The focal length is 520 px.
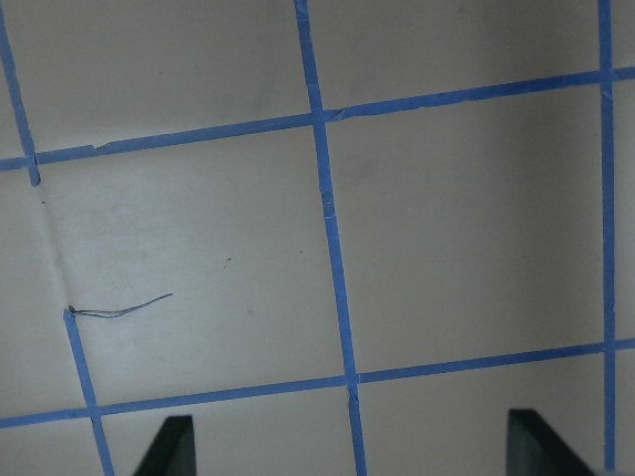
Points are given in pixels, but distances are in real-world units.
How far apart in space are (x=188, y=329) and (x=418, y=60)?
307 millimetres

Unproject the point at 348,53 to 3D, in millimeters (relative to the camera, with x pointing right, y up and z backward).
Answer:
(25, 150, -419)

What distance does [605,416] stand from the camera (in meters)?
0.49

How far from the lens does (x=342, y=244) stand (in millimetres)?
454

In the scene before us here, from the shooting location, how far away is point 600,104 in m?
0.43

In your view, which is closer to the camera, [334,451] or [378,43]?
[378,43]

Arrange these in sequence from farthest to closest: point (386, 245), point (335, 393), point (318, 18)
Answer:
1. point (335, 393)
2. point (386, 245)
3. point (318, 18)

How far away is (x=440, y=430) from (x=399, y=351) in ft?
0.30

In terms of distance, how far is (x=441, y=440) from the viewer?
49.6 cm

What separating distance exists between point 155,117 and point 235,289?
0.16 meters

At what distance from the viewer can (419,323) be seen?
47.1 centimetres

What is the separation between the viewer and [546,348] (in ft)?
1.56

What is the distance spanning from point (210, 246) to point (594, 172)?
33.7cm

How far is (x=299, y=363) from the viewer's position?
0.48 m

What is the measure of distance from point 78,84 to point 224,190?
14.7 centimetres

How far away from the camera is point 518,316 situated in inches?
18.50

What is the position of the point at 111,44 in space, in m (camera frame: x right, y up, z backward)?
(-0.167, 0.157, -0.415)

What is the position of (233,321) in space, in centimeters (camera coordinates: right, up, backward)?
(-7.7, -7.6, -46.8)

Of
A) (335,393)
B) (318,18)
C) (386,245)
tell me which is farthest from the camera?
(335,393)

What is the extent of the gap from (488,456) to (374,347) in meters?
0.16

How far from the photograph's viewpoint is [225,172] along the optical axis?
439mm

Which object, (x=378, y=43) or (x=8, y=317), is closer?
(x=378, y=43)
